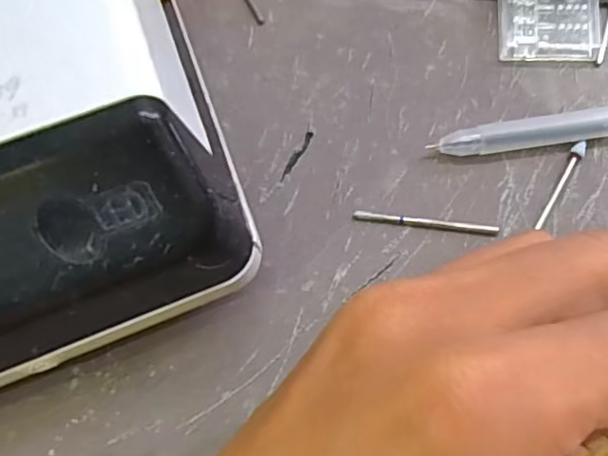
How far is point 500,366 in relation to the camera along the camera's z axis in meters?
0.081

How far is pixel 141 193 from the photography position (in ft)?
0.389

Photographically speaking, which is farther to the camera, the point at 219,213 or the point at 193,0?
the point at 193,0

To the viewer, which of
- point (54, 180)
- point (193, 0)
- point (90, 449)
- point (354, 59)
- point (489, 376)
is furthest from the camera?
point (193, 0)

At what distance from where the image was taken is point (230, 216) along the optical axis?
0.434 feet

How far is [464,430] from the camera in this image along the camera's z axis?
7.8 cm

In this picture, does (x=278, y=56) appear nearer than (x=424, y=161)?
No

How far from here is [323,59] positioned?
0.638 feet

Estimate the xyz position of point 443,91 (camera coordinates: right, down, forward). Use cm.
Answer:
(4.7, -4.6, 18.3)

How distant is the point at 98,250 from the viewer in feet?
0.400

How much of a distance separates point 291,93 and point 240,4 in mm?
42

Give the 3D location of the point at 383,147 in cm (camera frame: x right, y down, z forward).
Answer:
(2.6, -2.6, 17.9)

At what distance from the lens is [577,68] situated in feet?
0.583

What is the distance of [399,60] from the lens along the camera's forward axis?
189 mm

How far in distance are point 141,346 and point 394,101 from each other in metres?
0.107

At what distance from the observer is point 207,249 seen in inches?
5.05

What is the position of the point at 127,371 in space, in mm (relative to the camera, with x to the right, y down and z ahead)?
(-46, 40, 168)

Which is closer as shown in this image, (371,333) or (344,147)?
(371,333)

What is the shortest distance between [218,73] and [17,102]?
0.088 metres

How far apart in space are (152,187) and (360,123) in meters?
0.085

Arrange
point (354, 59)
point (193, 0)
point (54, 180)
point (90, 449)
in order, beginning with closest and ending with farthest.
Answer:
point (54, 180) → point (90, 449) → point (354, 59) → point (193, 0)

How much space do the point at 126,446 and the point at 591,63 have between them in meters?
0.183
